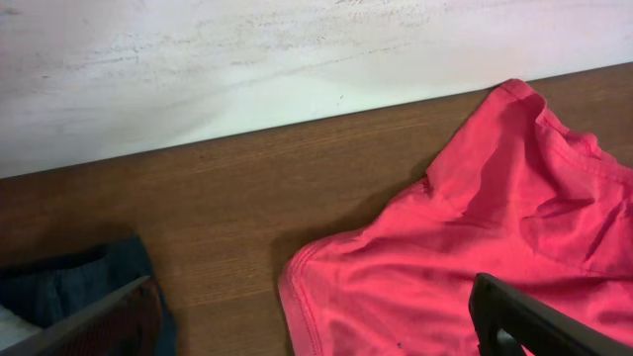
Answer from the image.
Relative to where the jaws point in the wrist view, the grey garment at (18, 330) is 0.108 m down.
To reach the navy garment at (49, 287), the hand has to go left.
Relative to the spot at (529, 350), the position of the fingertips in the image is higher.
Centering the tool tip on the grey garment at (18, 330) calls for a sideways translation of 0.194 m left.
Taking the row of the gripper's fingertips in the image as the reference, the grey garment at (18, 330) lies below it.
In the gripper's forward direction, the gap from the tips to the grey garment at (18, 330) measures 0.071 m.
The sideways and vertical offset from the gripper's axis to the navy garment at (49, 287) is 0.188 m left and 0.095 m down.
